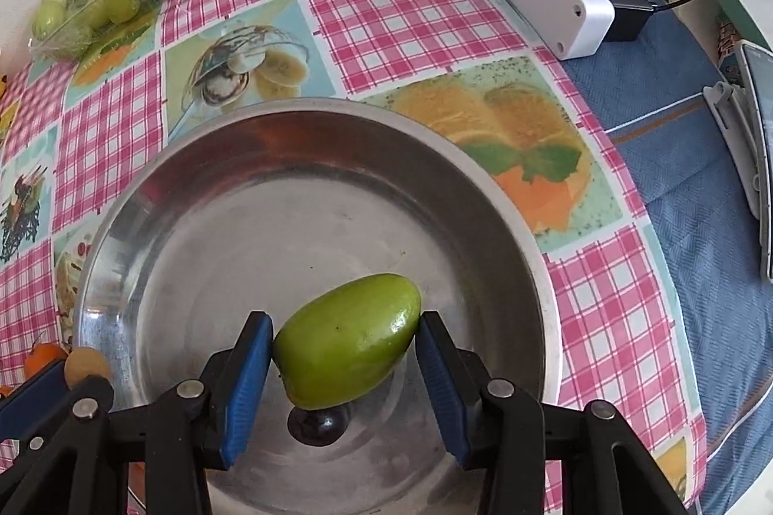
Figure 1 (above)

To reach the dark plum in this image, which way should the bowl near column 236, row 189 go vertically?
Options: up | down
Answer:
down
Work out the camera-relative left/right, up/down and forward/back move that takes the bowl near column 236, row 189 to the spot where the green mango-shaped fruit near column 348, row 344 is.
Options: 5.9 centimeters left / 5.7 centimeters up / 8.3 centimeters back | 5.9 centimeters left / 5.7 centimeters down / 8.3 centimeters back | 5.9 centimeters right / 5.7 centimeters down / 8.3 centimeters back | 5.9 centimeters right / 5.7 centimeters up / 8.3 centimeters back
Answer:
5.9 centimeters right / 5.7 centimeters down / 8.3 centimeters back
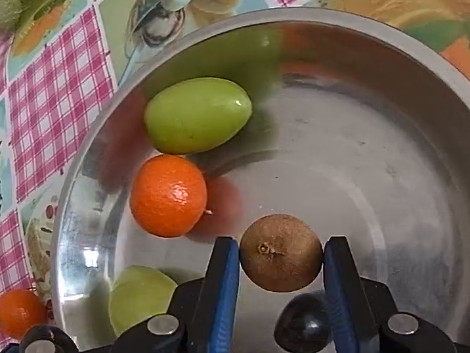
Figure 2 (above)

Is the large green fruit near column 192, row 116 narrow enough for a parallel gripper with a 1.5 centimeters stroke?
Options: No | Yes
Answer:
No
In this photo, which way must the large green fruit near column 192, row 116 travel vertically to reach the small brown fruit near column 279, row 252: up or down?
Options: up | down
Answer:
down
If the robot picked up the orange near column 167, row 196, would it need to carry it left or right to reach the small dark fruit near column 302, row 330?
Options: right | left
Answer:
right
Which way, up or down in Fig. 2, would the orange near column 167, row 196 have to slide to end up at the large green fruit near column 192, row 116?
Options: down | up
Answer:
up
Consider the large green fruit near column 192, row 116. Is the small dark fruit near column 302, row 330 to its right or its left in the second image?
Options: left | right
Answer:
right
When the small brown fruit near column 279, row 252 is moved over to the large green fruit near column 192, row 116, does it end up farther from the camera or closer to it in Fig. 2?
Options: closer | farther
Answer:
farther
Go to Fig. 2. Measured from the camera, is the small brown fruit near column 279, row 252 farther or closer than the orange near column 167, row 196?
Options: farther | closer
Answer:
closer
